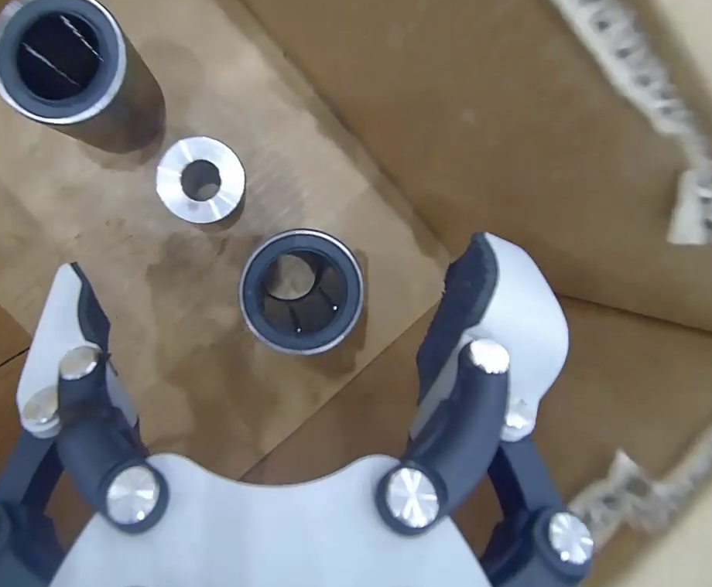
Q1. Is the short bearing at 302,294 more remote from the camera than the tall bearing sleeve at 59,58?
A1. Yes

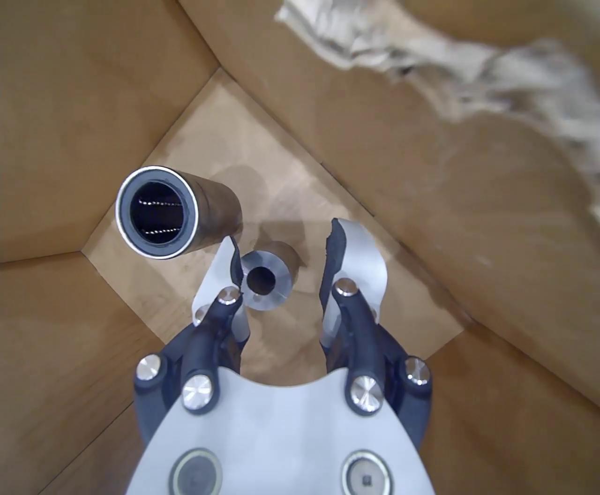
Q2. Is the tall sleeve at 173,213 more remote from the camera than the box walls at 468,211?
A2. Yes

